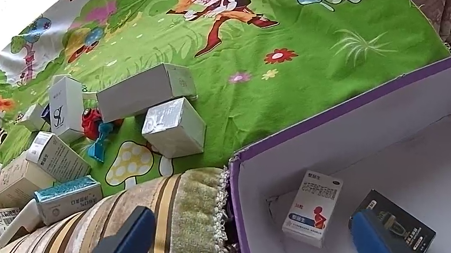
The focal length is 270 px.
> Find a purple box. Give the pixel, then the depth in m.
(374, 97), 0.226 m
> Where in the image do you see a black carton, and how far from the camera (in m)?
(404, 229), 0.214 m
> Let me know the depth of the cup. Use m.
I can't spot any cup.
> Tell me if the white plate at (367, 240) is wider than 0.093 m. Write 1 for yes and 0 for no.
I can't answer that: there isn't a white plate in the photo.
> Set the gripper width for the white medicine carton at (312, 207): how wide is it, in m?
The white medicine carton at (312, 207) measures 0.041 m across.
